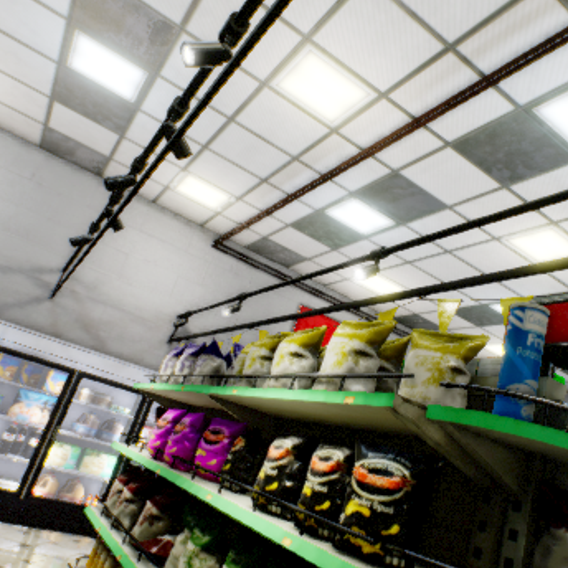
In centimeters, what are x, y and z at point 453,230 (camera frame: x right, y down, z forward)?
(117, -37, 350)

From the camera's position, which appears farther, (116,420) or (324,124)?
(116,420)

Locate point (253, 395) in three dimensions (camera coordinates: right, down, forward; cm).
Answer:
(-15, 61, 293)

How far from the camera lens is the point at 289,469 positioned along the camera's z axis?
2.59m

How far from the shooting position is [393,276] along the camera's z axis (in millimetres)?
9007

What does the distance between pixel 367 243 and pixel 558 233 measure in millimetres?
2870

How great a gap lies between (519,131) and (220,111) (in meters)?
3.25

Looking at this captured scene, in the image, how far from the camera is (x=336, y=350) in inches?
99.8

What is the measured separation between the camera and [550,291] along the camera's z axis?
24.9ft

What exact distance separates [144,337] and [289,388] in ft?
21.8

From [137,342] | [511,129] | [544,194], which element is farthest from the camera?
[137,342]

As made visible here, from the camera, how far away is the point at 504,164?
527cm

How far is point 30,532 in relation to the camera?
269 inches

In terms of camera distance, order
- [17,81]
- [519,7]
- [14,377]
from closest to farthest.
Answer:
1. [519,7]
2. [17,81]
3. [14,377]

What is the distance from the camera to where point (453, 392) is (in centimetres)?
220

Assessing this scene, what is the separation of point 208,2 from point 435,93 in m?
2.11

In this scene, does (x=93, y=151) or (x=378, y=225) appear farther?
(x=93, y=151)

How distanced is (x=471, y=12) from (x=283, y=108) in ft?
7.63

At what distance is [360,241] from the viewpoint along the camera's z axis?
26.7 feet

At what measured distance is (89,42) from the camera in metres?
5.77

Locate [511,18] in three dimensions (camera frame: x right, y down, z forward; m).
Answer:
(1.69, -1.96, 3.75)

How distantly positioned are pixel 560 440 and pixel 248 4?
6.90 feet

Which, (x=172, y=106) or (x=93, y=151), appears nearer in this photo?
(x=172, y=106)
